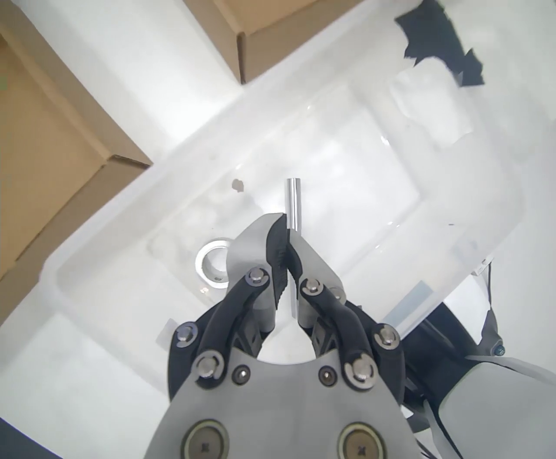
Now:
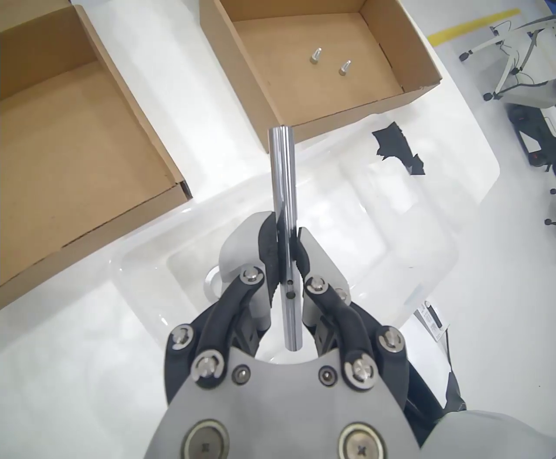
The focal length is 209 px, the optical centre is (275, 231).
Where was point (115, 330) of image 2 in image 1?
[115, 319]
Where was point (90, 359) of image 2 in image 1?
[101, 345]
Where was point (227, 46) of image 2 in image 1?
out of view
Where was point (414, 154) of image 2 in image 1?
[467, 51]
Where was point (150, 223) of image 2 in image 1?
[117, 206]
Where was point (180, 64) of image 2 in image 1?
out of view
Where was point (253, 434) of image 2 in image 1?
on the gripper
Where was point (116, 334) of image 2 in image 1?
[117, 322]
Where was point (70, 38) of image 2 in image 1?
out of view
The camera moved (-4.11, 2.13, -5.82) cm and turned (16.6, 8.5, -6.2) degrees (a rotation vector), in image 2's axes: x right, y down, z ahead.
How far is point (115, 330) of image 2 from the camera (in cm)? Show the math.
Same point in image 1: (115, 319)
Lens distortion: too large to triangulate
Estimated depth ~ 21.2 cm
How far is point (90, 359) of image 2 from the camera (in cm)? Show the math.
Same point in image 1: (101, 345)
Lens distortion: too large to triangulate
Estimated depth ~ 20.1 cm
